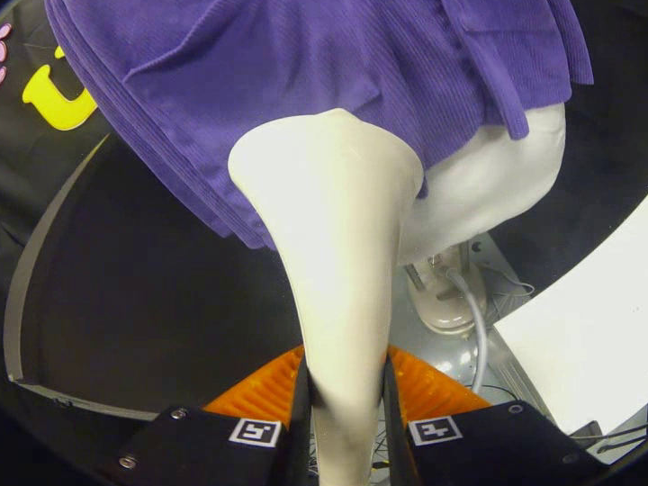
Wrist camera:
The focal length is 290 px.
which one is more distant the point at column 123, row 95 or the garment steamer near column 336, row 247 The point at column 123, row 95
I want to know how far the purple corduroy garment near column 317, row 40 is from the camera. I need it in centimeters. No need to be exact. 15 centimeters
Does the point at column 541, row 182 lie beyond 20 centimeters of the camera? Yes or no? Yes
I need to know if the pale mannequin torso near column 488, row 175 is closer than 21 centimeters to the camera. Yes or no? No
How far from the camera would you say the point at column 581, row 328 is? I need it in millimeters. 303 millimeters
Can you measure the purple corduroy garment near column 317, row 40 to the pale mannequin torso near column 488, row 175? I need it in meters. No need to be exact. 0.22 meters
